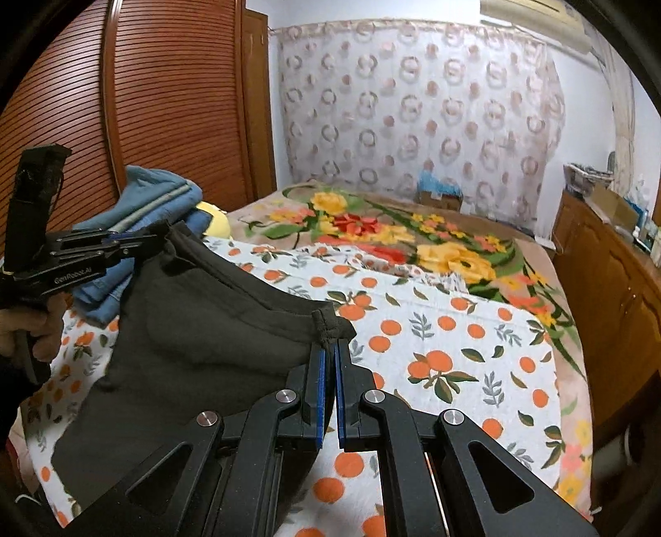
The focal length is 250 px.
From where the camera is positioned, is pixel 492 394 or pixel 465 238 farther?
pixel 465 238

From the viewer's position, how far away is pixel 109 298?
10.32 inches

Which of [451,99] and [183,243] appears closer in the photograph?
[183,243]

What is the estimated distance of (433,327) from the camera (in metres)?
0.249

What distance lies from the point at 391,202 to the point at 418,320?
3.693 ft

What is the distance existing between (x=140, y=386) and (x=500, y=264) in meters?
1.066

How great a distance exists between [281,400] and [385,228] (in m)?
1.043

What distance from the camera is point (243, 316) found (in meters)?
0.179

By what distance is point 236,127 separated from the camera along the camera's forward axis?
3.474 ft

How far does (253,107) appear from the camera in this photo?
1.182 meters

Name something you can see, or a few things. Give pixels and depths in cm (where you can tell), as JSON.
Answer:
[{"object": "wooden wardrobe", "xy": [145, 103], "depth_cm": 59.3}, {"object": "yellow cushion", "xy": [213, 223]}]

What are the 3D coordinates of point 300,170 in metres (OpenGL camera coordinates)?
(-0.234, 0.994, -2.117)

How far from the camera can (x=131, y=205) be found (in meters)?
0.286

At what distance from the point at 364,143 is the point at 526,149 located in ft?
4.029

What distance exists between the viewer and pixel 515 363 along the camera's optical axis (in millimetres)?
200

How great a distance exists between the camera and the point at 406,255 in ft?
2.864

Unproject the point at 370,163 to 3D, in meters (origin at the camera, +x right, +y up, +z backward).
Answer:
(0.332, 0.923, -1.827)
